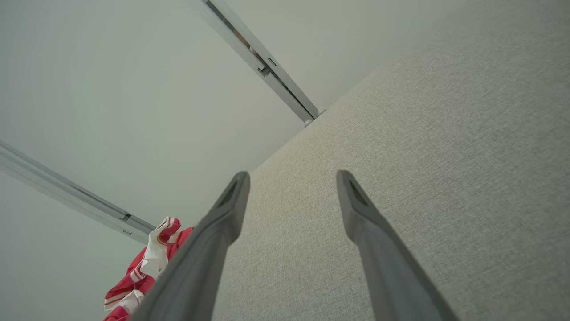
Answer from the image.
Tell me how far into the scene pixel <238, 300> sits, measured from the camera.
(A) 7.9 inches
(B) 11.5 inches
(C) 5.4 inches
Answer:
(B) 11.5 inches
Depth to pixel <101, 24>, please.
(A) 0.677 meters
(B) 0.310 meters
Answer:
(A) 0.677 meters
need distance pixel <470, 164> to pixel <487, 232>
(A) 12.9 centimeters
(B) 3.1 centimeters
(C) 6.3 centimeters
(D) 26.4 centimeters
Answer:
(C) 6.3 centimeters
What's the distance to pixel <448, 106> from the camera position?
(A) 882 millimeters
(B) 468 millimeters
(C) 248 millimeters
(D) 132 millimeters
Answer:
(C) 248 millimeters
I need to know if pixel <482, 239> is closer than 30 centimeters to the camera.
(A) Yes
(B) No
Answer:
(A) Yes
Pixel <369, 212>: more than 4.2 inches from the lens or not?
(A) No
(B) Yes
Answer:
(A) No
